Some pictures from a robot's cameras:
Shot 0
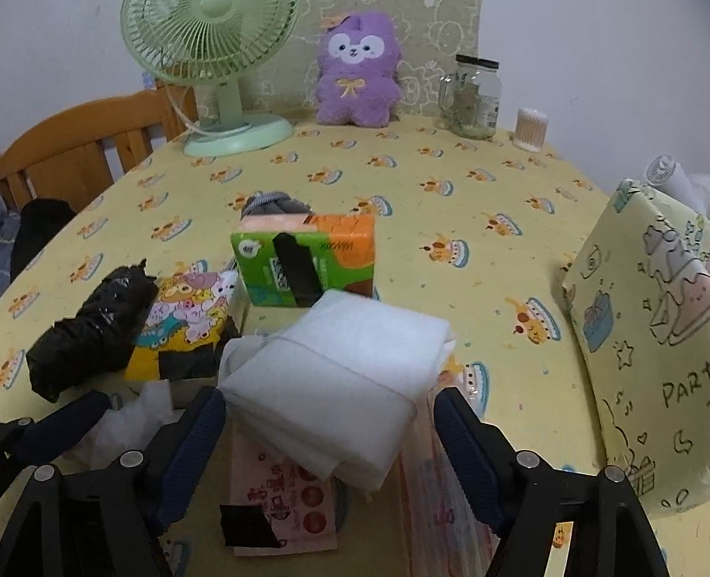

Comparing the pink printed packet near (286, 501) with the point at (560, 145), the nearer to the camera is the pink printed packet near (286, 501).
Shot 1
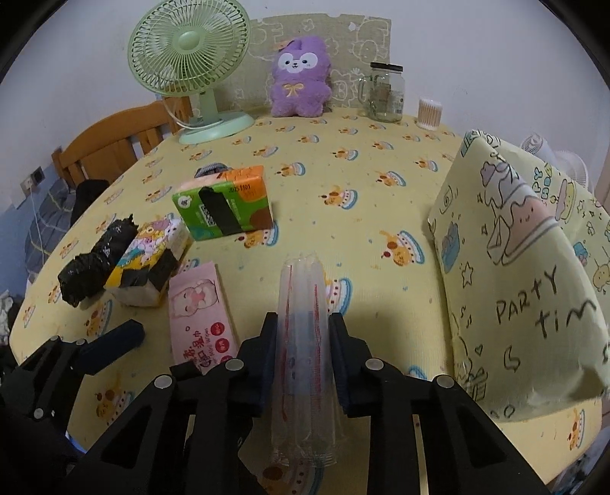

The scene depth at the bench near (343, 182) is 24.3 cm.
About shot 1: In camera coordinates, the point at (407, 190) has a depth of 23.1 cm.
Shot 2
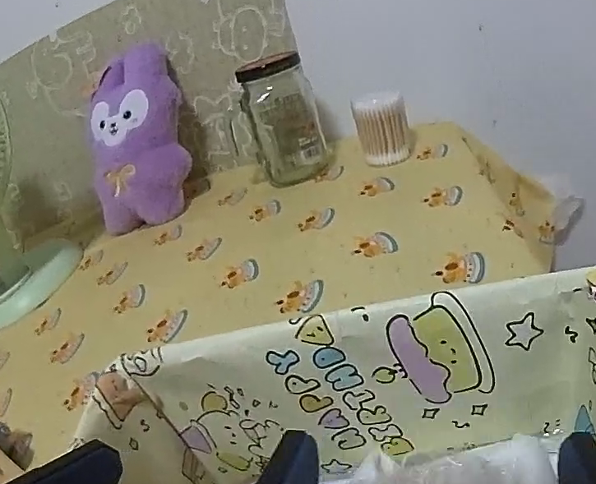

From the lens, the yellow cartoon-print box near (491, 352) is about 16.4 cm away.
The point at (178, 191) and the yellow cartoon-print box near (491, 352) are 50.0 cm apart.
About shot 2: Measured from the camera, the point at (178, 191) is 60.4 cm away.
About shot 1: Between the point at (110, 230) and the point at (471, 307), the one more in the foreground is the point at (471, 307).
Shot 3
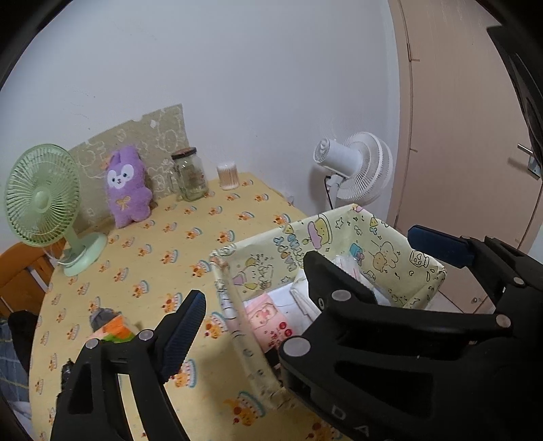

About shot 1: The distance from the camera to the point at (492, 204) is 8.3 cm.
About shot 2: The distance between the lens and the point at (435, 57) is 59.7 cm.
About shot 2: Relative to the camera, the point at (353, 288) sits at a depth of 35.6 cm.
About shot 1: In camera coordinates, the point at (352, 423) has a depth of 9.6 cm.
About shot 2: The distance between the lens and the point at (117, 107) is 58.2 cm.
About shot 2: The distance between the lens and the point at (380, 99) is 52.7 cm.
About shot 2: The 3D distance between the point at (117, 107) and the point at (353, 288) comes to 40.2 cm.
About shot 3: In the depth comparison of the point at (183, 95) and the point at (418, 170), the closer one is the point at (183, 95).
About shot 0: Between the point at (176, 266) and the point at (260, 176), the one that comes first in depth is the point at (176, 266).
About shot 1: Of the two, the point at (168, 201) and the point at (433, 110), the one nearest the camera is the point at (168, 201).
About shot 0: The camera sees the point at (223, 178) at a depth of 33.6 cm.
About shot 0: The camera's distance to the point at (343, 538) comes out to 10.0 cm.
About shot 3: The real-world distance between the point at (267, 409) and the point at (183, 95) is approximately 71.9 cm.
